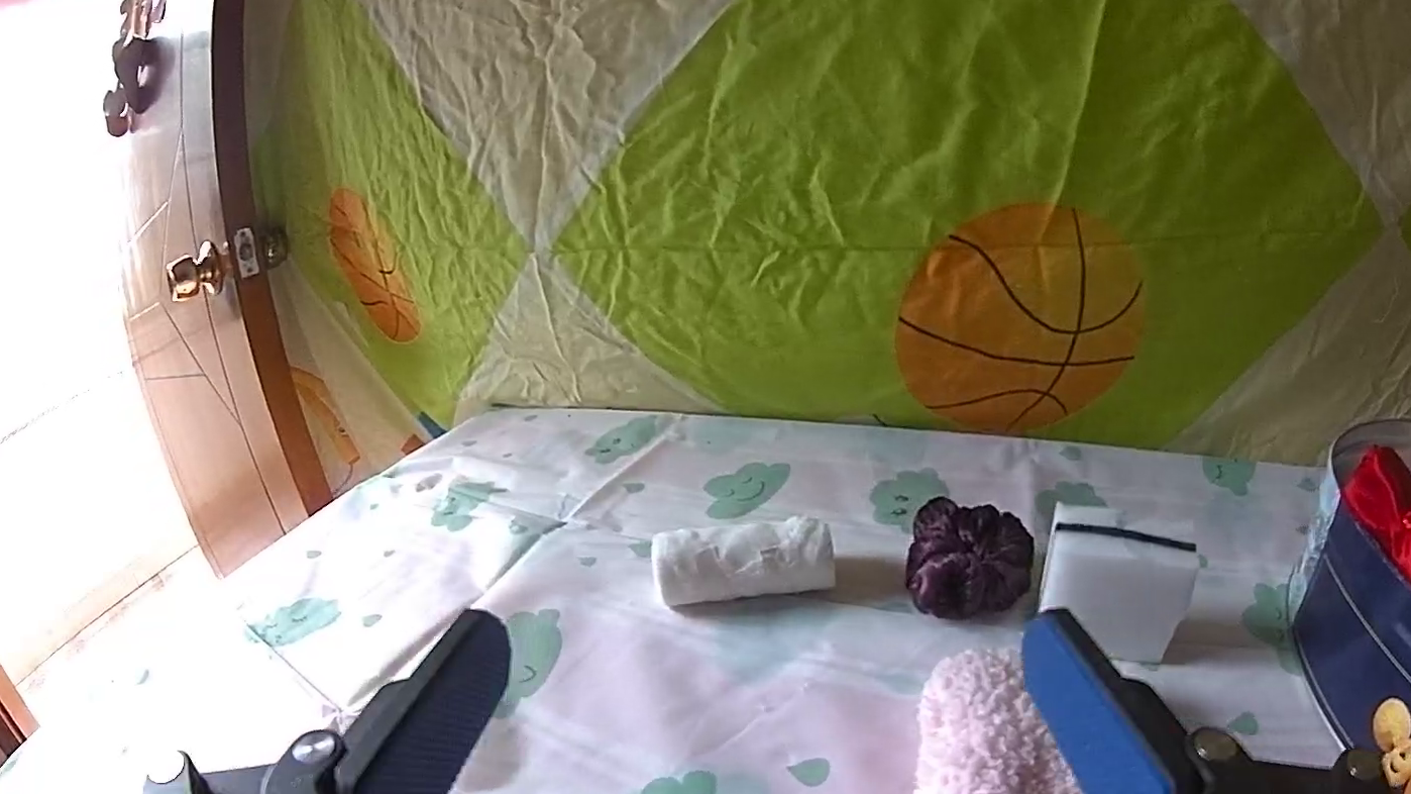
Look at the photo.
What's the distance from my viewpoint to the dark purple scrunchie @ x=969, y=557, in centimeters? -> 24.0 centimeters
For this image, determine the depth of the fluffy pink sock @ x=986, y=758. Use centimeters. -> 14.6 centimeters
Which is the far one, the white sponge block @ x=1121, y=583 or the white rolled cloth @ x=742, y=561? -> the white rolled cloth
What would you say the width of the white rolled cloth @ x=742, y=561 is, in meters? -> 0.033 meters
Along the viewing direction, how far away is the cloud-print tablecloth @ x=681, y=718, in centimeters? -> 21.0 centimeters
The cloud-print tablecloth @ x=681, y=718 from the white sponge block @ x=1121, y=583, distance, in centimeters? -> 16.8 centimeters
